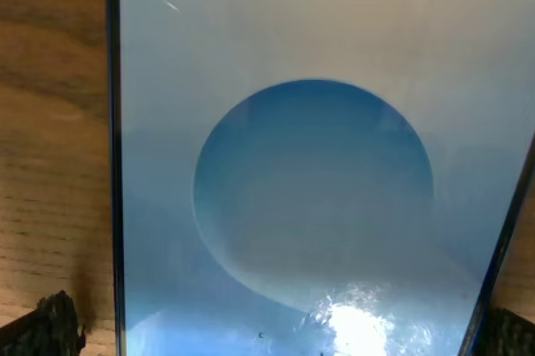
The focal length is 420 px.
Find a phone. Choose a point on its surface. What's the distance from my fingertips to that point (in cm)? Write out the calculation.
Where the fingertips would meet: pixel (271, 331), depth ≈ 9.5 cm
Phone: pixel (340, 78), depth ≈ 7.1 cm
Ahead = object depth − fingertip depth = 7.1 − 9.5 = -2.4 cm
Right of the fingertips ≈ 1.2 cm
Down from the fingertips ≈ -5.2 cm
Distance = √(ahead² + right² + down²) = √((-2.4)² + 1.2² + (-5.2)²) = 5.9 cm
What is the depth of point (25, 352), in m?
0.081
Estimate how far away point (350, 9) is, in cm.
6.7
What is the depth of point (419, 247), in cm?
8.2
